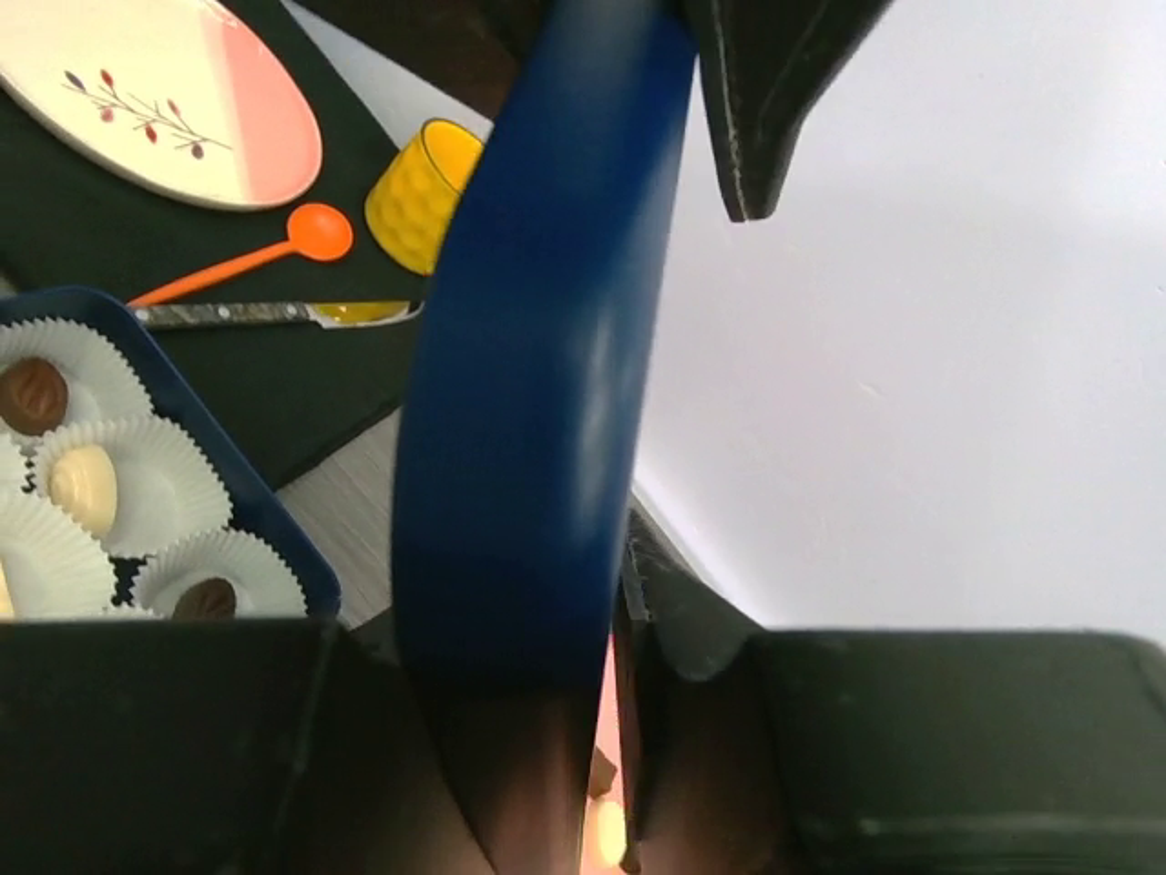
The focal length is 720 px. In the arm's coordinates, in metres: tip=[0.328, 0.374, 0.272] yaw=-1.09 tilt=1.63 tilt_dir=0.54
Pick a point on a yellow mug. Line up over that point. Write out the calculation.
Yellow mug: pixel (410, 205)
Where the gripper would land: (154, 795)
Gap right in the image ≈ -0.002 m
Gap up in the image ≈ 0.382 m
Image right, in the arm's axes = (cos(yaw), sin(yaw)) = (cos(-1.09), sin(-1.09)) = (0.462, -0.887)
Image up, in the arm's axes = (-sin(yaw), cos(yaw)) = (0.887, 0.462)
Move = gap right · image right + gap up · image up = -0.002 · (0.462, -0.887) + 0.382 · (0.887, 0.462) = (0.338, 0.178) m
Target = tip + move = (0.328, 0.374) + (0.338, 0.178) = (0.666, 0.552) m
Distance to move = √(0.338² + 0.178²) = 0.382 m
Lined up before moving (within 0.02 m)? 0.382 ≥ 0.02, so no
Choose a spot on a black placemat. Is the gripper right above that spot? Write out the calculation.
Black placemat: pixel (294, 391)
Where the gripper would land: (154, 795)
Gap right in the image ≈ -0.014 m, after correcting for the viewing angle (in raw pixels, the point is right of the landing spot)
Gap up in the image ≈ 0.214 m
Image right, in the arm's axes = (cos(yaw), sin(yaw)) = (cos(-1.09), sin(-1.09)) = (0.462, -0.887)
Image up, in the arm's axes = (-sin(yaw), cos(yaw)) = (0.887, 0.462)
Move = gap right · image right + gap up · image up = -0.014 · (0.462, -0.887) + 0.214 · (0.887, 0.462) = (0.183, 0.111) m
Target = tip + move = (0.328, 0.374) + (0.183, 0.111) = (0.511, 0.485) m
Distance to move = √(0.183² + 0.111²) = 0.214 m
Lined up (within 0.02 m)? 0.214 ≥ 0.02, so no
